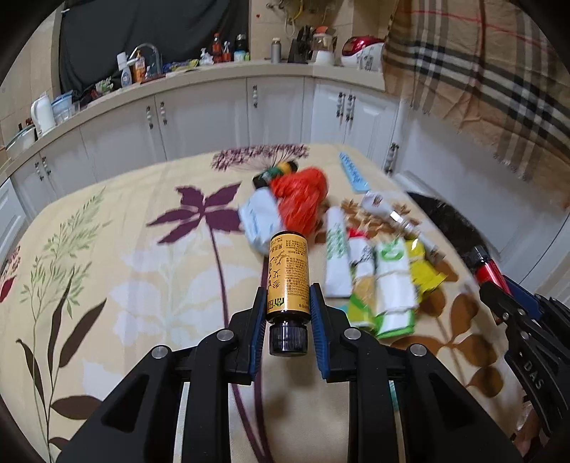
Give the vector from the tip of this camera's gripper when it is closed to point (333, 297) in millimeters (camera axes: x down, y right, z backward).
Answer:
(11, 36, -36)

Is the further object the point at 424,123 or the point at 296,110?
the point at 296,110

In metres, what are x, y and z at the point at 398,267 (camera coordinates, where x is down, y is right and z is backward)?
(0.022, 0.085, -0.153)

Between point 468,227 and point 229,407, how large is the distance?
1.717ft

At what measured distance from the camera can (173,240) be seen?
0.205 meters

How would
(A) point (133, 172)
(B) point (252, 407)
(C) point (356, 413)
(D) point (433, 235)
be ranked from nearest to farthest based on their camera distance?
(C) point (356, 413) < (B) point (252, 407) < (D) point (433, 235) < (A) point (133, 172)

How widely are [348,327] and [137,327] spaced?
0.524 ft

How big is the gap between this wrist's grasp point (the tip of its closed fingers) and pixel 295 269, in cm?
2.4

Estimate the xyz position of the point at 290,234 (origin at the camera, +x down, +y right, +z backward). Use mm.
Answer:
(-2, 1, -130)

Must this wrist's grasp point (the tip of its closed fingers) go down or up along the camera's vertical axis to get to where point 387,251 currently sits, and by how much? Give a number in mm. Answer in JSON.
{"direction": "up", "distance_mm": 24}

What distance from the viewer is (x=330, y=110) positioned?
0.883m

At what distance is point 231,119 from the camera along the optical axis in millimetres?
926

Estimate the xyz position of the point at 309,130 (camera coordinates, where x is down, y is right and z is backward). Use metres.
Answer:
(-0.608, 0.117, -1.120)

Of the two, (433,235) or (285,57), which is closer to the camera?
(433,235)

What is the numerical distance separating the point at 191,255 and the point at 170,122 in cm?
95.3

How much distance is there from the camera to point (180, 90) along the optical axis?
2.377ft

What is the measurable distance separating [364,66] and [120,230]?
105.9cm

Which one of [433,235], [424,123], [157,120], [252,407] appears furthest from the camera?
[157,120]

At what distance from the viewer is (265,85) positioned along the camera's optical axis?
858mm

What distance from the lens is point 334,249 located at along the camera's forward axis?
188 mm

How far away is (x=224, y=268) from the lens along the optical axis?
185mm

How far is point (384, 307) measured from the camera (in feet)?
0.452

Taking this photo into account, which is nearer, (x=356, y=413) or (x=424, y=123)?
(x=356, y=413)

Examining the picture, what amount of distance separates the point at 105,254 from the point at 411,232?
33.6 centimetres

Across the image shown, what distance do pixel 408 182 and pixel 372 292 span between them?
2.005ft

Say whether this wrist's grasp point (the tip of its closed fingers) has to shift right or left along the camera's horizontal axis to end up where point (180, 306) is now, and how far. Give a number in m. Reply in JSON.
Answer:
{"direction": "left", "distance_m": 0.086}

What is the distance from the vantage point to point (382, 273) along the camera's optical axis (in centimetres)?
15.6
